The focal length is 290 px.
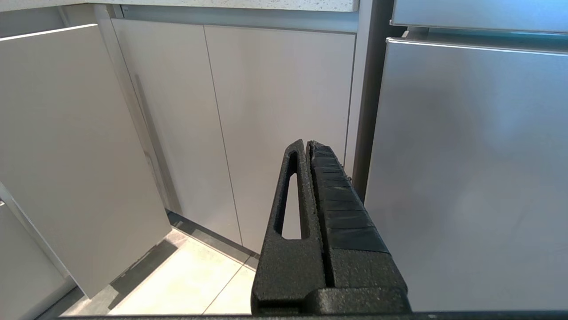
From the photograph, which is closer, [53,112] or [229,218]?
[53,112]

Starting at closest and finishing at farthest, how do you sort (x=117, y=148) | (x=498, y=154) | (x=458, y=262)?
1. (x=498, y=154)
2. (x=458, y=262)
3. (x=117, y=148)

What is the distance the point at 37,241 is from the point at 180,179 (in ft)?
1.315

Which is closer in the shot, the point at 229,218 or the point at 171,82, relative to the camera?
the point at 171,82

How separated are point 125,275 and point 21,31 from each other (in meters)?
0.764

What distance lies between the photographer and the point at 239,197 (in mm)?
801

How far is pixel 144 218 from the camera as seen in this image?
0.910 m

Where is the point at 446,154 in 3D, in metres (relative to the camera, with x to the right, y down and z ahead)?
(0.209, -0.008, 0.370)

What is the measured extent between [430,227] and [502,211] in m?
0.096

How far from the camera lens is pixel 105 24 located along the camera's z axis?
28.17 inches

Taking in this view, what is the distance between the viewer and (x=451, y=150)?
0.364 meters

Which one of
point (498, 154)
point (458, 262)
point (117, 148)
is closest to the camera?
point (498, 154)

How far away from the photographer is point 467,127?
0.341 m

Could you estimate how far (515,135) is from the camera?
318 mm

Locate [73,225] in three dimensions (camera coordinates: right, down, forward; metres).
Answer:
(-0.537, 0.165, 0.726)

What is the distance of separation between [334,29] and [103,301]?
104.5 centimetres

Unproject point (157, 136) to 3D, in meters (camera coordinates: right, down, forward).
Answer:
(-0.387, -0.073, 0.869)

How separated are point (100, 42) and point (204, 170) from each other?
1.296ft

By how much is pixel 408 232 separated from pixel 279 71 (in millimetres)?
356

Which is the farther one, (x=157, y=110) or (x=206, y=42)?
(x=157, y=110)

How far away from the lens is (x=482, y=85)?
31.4 centimetres

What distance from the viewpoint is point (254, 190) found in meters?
0.748

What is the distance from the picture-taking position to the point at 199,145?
0.783 m
